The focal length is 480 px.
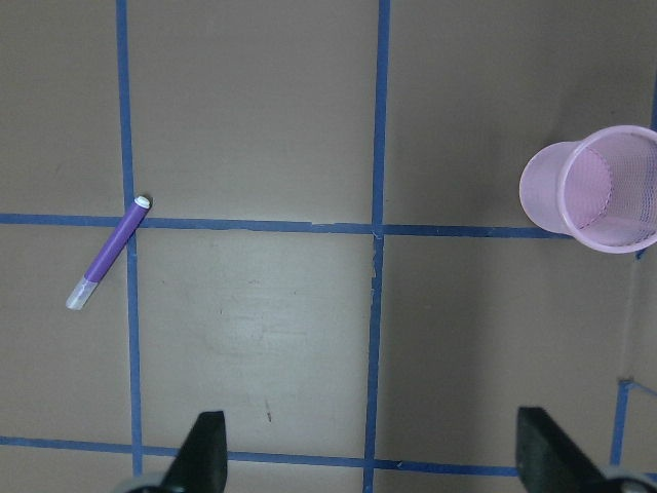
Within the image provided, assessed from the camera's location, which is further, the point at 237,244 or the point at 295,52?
the point at 237,244

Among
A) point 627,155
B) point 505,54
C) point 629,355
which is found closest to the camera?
point 627,155

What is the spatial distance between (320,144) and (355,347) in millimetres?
198

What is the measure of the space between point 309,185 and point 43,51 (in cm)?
27.8

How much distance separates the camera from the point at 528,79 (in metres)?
0.422

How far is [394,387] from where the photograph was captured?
47.0 cm

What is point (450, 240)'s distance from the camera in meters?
0.446

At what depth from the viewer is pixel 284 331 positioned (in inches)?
18.43

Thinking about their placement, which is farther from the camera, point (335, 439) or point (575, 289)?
point (335, 439)

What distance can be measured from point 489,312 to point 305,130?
0.244 m

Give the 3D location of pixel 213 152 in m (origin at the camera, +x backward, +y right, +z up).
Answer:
(-0.448, -0.111, 0.090)

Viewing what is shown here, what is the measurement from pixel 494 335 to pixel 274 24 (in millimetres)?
353

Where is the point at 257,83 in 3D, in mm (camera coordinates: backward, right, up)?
(-436, -68, 151)

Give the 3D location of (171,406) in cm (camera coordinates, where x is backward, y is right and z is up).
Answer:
(-48.7, -16.3, -16.1)

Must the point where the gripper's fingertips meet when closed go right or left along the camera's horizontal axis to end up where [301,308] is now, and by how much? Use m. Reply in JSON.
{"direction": "left", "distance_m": 0.042}

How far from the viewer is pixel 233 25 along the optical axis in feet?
1.412

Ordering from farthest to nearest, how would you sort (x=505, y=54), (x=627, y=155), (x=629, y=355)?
(x=629, y=355)
(x=505, y=54)
(x=627, y=155)

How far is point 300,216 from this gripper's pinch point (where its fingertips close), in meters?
0.307

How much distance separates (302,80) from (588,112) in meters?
0.258

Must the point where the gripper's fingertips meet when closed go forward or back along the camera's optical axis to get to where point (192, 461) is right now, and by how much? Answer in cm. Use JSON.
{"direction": "back", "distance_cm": 4.5}

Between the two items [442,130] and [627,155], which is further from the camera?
[442,130]

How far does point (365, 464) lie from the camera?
483mm

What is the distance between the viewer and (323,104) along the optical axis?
436 mm

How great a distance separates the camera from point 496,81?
0.424 m

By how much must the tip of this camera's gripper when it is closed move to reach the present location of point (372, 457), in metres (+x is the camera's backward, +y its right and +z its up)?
(-0.321, 0.029, -0.154)

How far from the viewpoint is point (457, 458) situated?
18.75 inches

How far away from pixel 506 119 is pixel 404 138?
0.092 m
